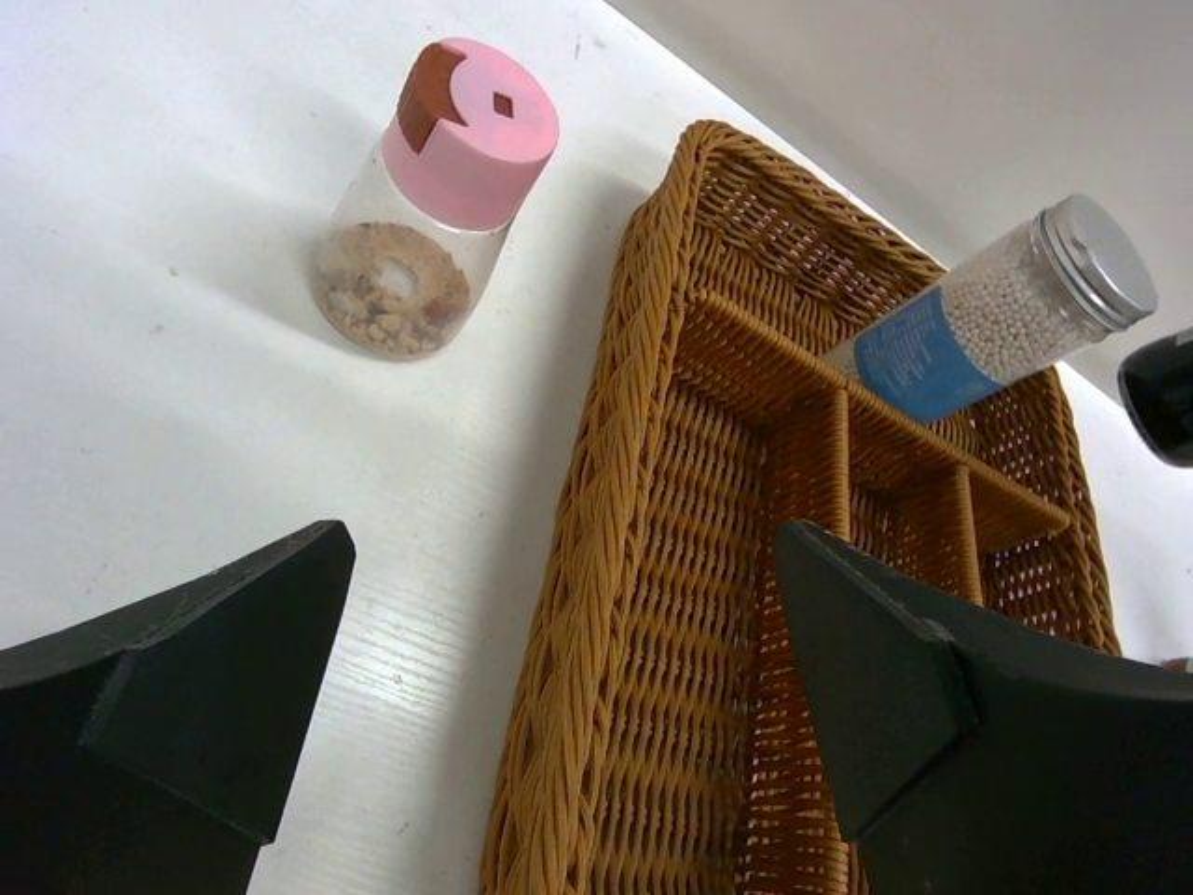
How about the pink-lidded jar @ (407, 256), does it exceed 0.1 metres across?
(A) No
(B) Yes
A
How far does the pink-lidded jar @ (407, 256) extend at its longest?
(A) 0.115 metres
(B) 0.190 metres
A
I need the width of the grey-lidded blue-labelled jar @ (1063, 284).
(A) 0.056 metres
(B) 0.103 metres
A
